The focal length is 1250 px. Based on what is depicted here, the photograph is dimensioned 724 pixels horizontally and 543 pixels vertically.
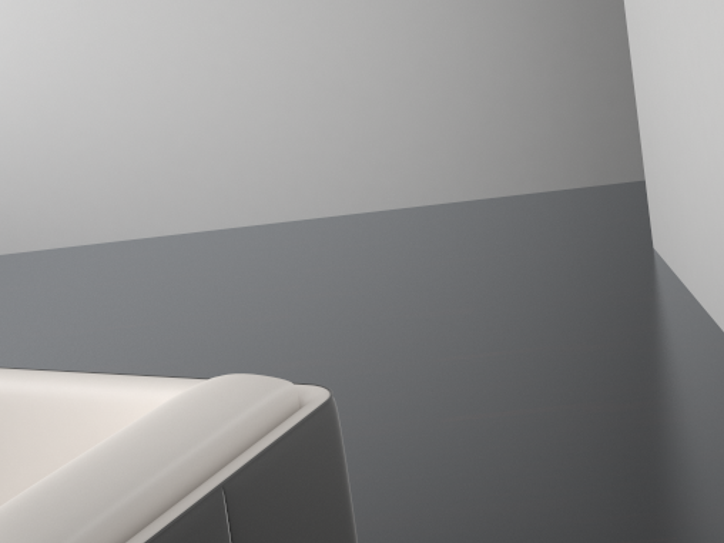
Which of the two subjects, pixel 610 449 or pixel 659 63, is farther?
pixel 659 63

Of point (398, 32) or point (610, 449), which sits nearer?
point (610, 449)

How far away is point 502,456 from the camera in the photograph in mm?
3463

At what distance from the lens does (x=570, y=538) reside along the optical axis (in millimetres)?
2987

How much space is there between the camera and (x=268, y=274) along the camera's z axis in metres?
5.71

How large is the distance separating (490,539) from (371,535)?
0.29 m

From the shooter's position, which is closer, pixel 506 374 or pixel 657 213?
pixel 506 374

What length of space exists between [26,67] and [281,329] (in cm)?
268

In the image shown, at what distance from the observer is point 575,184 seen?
6.69m

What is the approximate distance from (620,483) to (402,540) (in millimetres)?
564

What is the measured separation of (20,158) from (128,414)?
4801 millimetres

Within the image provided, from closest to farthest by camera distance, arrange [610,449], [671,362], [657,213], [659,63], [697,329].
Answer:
[610,449], [671,362], [697,329], [659,63], [657,213]

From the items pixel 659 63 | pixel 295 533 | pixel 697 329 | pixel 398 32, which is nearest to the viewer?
pixel 295 533

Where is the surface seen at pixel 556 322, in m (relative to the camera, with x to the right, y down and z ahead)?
(0.68, 0.17, 4.51)

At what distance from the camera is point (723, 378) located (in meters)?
3.81

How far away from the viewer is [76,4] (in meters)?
6.54

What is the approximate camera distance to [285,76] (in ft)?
21.7

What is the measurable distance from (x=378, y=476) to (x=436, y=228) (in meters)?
2.85

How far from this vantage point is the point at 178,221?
682cm

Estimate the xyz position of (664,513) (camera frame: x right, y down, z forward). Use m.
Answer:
(0.69, 0.54, 3.04)

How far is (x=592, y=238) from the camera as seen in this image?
18.4 ft

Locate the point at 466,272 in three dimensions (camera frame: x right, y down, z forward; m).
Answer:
(0.43, 0.00, 5.31)

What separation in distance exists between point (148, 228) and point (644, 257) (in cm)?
282
